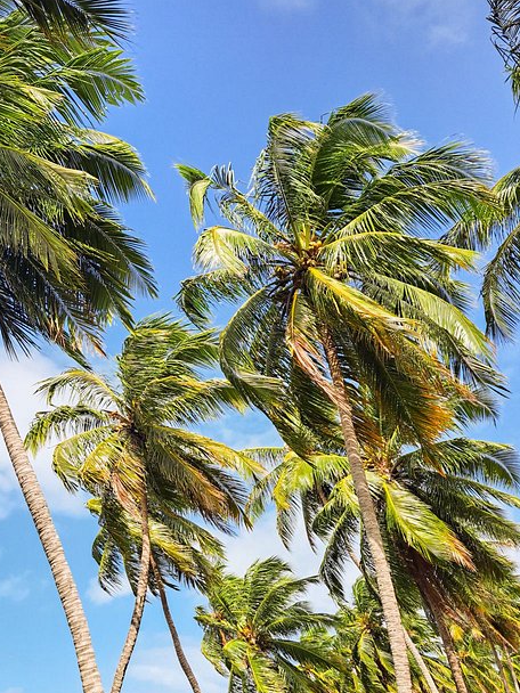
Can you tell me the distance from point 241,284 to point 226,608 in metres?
19.5

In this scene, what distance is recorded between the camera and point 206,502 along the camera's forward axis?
17.4 m

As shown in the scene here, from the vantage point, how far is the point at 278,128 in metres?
13.7

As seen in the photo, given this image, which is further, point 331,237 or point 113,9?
point 331,237

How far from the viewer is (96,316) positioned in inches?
533

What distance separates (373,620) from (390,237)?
2291 centimetres

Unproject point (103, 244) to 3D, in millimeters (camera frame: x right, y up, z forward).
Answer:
(-2981, 1919, 13579)

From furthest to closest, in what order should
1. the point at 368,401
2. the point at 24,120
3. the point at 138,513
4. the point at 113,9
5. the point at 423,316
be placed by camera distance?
1. the point at 138,513
2. the point at 368,401
3. the point at 423,316
4. the point at 24,120
5. the point at 113,9

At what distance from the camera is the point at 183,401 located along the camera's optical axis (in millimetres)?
16948

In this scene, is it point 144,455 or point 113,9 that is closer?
point 113,9

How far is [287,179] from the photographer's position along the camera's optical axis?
44.4 feet

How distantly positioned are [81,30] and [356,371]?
878 centimetres

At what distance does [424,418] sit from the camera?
1322 cm

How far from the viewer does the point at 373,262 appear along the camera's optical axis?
13549mm

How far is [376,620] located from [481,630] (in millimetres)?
10463

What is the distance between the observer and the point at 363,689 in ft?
109

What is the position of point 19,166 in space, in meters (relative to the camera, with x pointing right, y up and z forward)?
(-3.43, 2.55, 10.23)

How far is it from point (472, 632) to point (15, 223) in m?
23.1

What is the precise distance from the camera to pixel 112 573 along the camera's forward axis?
75.3ft

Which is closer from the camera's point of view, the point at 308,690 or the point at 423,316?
the point at 423,316

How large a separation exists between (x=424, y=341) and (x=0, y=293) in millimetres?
7577

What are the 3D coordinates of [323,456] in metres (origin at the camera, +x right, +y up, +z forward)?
(1.56, -2.75, 17.83)

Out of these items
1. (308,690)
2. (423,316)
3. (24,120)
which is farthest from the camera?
(308,690)
